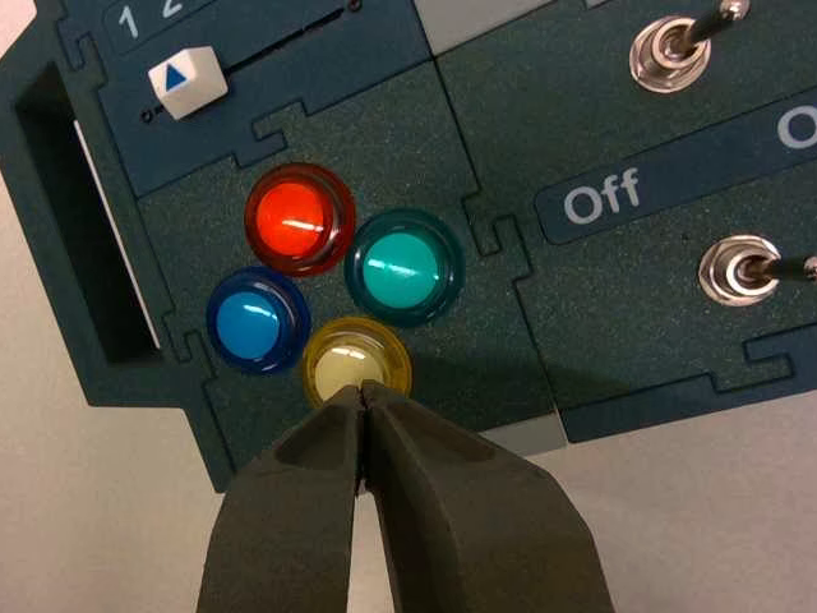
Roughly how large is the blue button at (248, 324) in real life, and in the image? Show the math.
Real size ≈ 1.9 cm
Edge pixels: (248, 293), (248, 359)
Apparent size = 359 - 293 = 66 px
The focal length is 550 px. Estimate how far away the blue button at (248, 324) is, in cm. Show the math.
Depth = focal length * real size / apparent size = 550 * 1.9 / 66 = 15.8 cm
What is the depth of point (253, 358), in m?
0.158
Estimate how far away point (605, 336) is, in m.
0.137
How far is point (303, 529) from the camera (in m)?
0.071
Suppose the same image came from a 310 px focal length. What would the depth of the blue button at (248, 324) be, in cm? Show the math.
Depth = focal length * real size / apparent size = 310 * 1.9 / 66 = 8.9 cm
